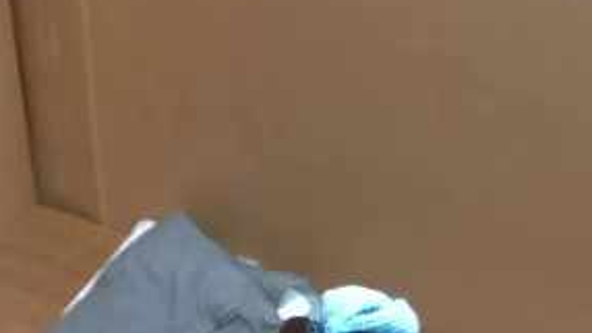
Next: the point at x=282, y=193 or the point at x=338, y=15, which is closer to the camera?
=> the point at x=338, y=15
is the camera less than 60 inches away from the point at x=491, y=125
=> yes
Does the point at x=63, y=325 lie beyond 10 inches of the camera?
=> yes
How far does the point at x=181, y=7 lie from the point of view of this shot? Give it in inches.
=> approx. 28.5 inches
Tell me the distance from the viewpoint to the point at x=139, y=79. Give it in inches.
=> approx. 31.7 inches
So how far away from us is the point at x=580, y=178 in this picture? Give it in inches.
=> approx. 27.7 inches
